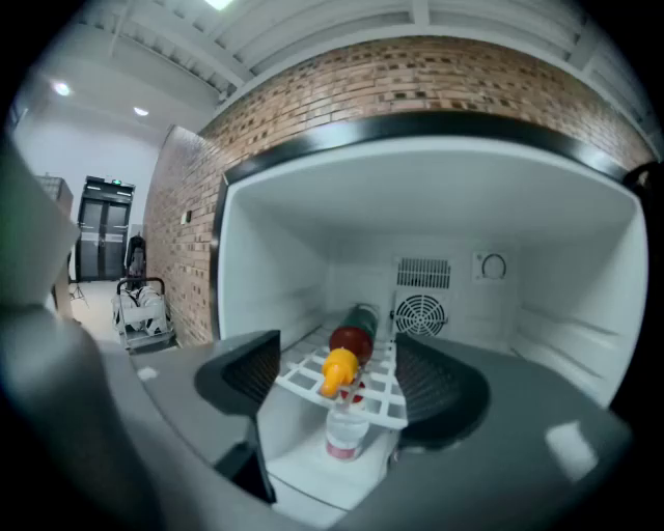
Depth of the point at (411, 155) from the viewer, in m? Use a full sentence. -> Relative to the camera, the point at (411, 155) sits at a depth of 0.069 metres.
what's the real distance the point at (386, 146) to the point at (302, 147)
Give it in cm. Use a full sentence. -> The straight-line distance between the point at (386, 146) and the point at (302, 147) is 5.6 centimetres.
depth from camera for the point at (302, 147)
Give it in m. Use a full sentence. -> The point at (302, 147) is at a depth of 0.091 metres.
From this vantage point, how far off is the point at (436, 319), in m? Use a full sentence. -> Relative to the camera, the point at (436, 319) sits at a depth of 0.221 metres.
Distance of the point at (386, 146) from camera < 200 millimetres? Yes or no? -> yes
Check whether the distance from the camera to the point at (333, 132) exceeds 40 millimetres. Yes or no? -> yes
